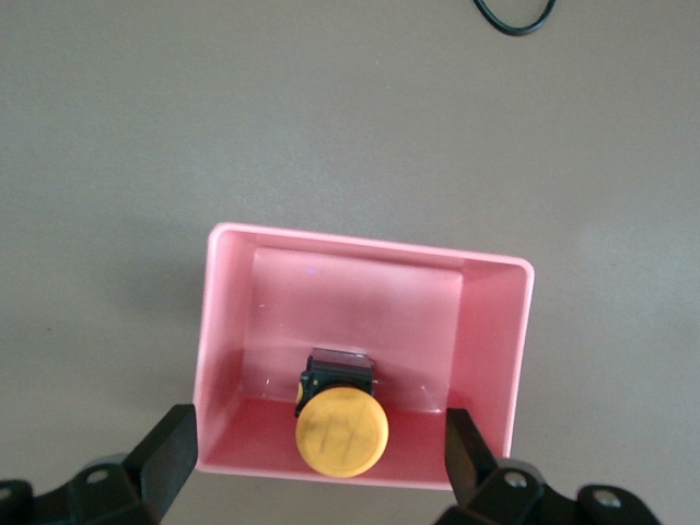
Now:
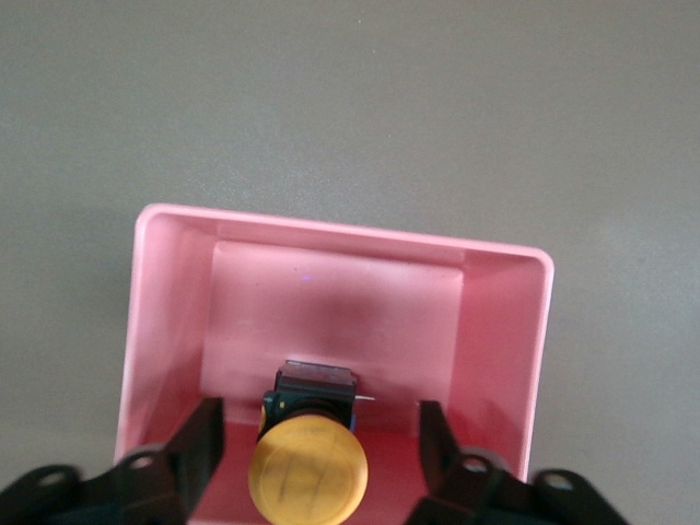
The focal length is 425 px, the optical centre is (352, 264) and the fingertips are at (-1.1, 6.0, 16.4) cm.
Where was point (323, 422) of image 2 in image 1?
[354, 392]
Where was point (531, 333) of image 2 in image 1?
[515, 329]
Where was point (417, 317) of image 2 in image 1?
[423, 313]
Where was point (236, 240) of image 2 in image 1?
[272, 247]
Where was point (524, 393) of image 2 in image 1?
[509, 379]
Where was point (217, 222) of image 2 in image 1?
[263, 235]
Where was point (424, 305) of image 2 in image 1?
[430, 303]
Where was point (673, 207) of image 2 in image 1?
[642, 219]
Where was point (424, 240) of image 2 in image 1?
[431, 251]
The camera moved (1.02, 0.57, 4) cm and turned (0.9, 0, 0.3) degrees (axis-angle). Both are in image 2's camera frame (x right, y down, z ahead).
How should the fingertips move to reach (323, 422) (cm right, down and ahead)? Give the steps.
Match in image 1: (354, 392)
Lens distortion: small
Without the rotation = (354, 392) rotated by (-0.9, 0, -0.3) degrees = (355, 399)
Parallax in x = 355 - 323 = 32 px
Pixels from centre = 355 - 352 = 3 px
Depth = (focal length · move right - pixels from centre · move ahead) / parallax = (425 · 1.02 - 3 · 4) / 32 = (433.5 - 12) / 32 = 421.5 / 32 = 13.2 cm
Right of the camera = (x - centre x) · depth / focal length = (323 - 352) · 13.2 / 425 = -0.9 cm
Down from the camera = (y - centre y) · depth / focal length = (422 - 264) · 13.2 / 425 = 4.9 cm
Offset = (right, down, depth) - fingertips = (-0.9, 4.9, 13.2) - (-1.1, 6.0, 16.4) = (0.2, -1.1, -3.2) cm
Is that point where the fingertips would close? maybe
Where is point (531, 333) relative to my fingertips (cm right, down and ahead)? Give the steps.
Match in image 1: (515, 329)
Lens distortion: small
Without the rotation = (515, 329) rotated by (-0.9, 0, -0.3) degrees = (516, 335)
Parallax in x = 516 - 531 = -15 px
Pixels from centre = 516 - 352 = 164 px
Depth = (focal length · move right - pixels from centre · move ahead) / parallax = (425 · 1.02 - 164 · 4) / (-15) = (433.5 - 656) / (-15) = -222.5 / (-15) = 14.8 cm
Right of the camera = (x - centre x) · depth / focal length = (531 - 352) · 14.8 / 425 = 6.2 cm
Down from the camera = (y - centre y) · depth / focal length = (333 - 264) · 14.8 / 425 = 2.4 cm
Offset = (right, down, depth) - fingertips = (6.2, 2.4, 14.8) - (-1.1, 6.0, 16.4) = (7.3, -3.6, -1.6) cm
Is that point where the fingertips would close? no
